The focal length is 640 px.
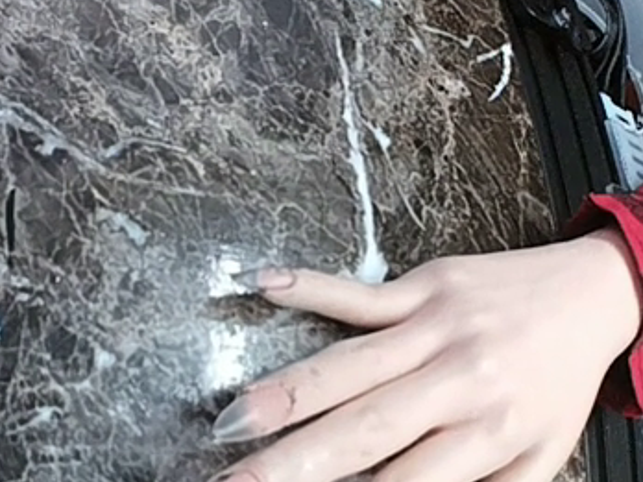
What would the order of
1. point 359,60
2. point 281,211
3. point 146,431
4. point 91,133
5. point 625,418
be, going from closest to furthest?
point 146,431 → point 91,133 → point 281,211 → point 359,60 → point 625,418

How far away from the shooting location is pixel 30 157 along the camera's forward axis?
0.520ft

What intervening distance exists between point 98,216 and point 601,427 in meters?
0.23

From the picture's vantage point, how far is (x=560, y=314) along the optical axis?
208 mm

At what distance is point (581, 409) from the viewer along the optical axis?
206 millimetres

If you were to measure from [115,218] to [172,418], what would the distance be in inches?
2.21

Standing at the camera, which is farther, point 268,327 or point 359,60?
point 359,60

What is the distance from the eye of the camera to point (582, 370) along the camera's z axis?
20.8cm

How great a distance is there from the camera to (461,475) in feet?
0.55

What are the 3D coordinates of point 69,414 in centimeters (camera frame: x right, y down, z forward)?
(-6.1, 4.2, 14.1)

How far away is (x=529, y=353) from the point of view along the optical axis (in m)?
0.19

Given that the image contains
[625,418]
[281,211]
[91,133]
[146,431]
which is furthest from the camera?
[625,418]

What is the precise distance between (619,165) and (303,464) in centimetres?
29.0

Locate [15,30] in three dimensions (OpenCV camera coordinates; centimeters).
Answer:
(-9.0, -6.5, 16.9)

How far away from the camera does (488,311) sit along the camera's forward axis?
0.19 metres

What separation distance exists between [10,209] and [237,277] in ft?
0.22

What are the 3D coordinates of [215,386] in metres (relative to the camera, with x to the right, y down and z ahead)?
(-0.028, 0.039, 0.166)

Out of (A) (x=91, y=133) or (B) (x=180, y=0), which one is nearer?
(A) (x=91, y=133)

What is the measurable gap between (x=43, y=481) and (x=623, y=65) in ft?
1.42

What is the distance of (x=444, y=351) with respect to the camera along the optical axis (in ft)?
0.60

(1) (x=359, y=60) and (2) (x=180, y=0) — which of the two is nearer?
(2) (x=180, y=0)

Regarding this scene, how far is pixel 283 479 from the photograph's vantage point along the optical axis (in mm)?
133

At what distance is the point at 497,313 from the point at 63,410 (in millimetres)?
131
